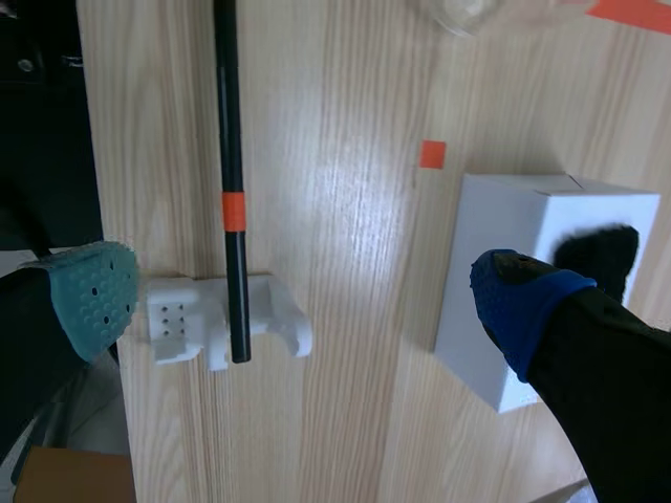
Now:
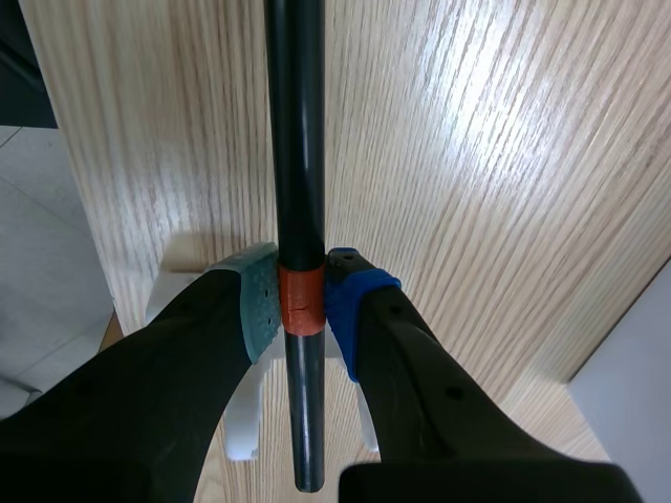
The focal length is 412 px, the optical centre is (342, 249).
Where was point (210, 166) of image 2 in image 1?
[183, 204]
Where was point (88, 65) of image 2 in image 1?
[123, 155]
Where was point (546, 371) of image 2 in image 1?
[416, 341]
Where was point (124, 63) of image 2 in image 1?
[141, 152]
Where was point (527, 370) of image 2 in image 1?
[403, 341]
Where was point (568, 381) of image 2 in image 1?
[434, 349]
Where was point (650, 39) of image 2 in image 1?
[387, 126]
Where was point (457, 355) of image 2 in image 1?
[351, 332]
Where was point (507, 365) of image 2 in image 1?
[388, 337]
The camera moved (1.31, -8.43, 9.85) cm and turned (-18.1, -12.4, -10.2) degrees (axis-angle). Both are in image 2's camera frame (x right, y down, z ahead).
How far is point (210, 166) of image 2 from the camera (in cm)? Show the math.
Same point in image 1: (183, 204)
Lens distortion: small
With the camera's turn undone = (183, 204) rotated by (18.1, 12.4, 10.2) degrees = (291, 48)
Shift in y = 48 - 166 = -118 px
Pixels from centre = 48 - 249 = -201 px
Depth = (focal length * move down - pixels from centre * move ahead) / shift = (412 * (-8.43) - (-201) * 9.85) / (-118) = (-3473.16 - (-1979.85)) / (-118) = -1493.31 / (-118) = 12.7 cm
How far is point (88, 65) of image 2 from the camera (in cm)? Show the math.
Same point in image 1: (123, 155)
Lens distortion: small
With the camera's turn undone = (123, 155) rotated by (18.1, 12.4, 10.2) degrees = (237, -16)
Shift in x = 237 - 88 = 149 px
Pixels from centre = 237 - 342 = -105 px
Depth = (focal length * move right - pixels from centre * move ahead) / shift = (412 * 1.31 - (-105) * 9.85) / 149 = (539.72 - (-1034.25)) / 149 = 1573.97 / 149 = 10.6 cm
